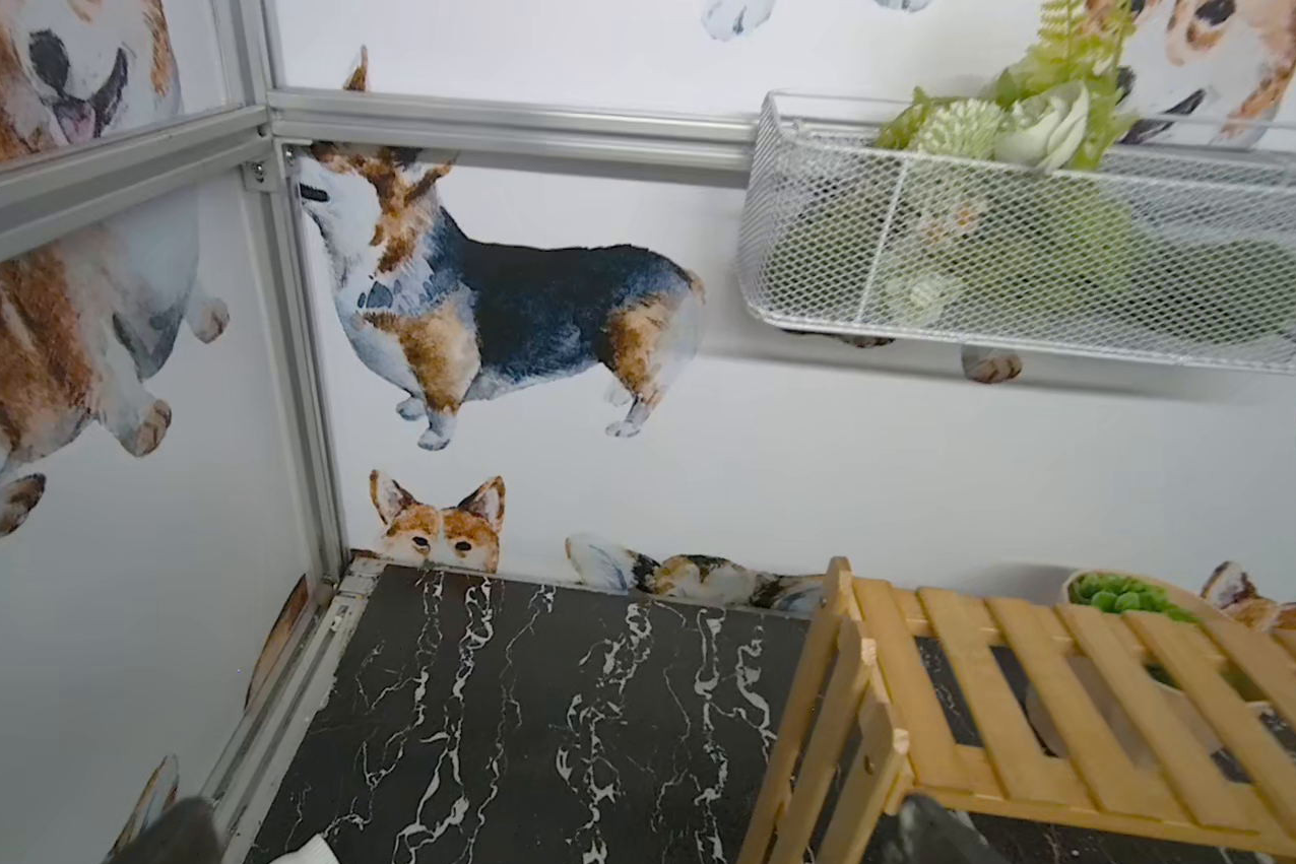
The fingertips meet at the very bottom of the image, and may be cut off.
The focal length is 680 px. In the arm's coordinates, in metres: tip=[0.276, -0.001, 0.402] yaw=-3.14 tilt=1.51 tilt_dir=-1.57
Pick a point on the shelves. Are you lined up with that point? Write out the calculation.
Shelves: at (1164, 740)
Where the gripper would land if it went straight down: below the picture
Error right in the picture: about 0.229 m
Error up in the picture: about 0.109 m
Picture right, in the arm's axes = (cos(yaw), sin(yaw)) = (cos(-3.14), sin(-3.14)) = (-1.000, -0.002)
Picture up, in the arm's axes = (-sin(yaw), cos(yaw)) = (0.002, -1.000)
Move = error right * picture right + error up * picture up = 0.229 * (-1.000, -0.002) + 0.109 * (0.002, -1.000) = (-0.229, -0.109) m
Target = tip + move = (0.276, -0.001) + (-0.229, -0.109) = (0.047, -0.110) m
Length of the move = sqrt((-0.229)^2 + (-0.109)^2) = 0.254 m
Lined up (within 0.02 m)? 0.254 >= 0.02, so no
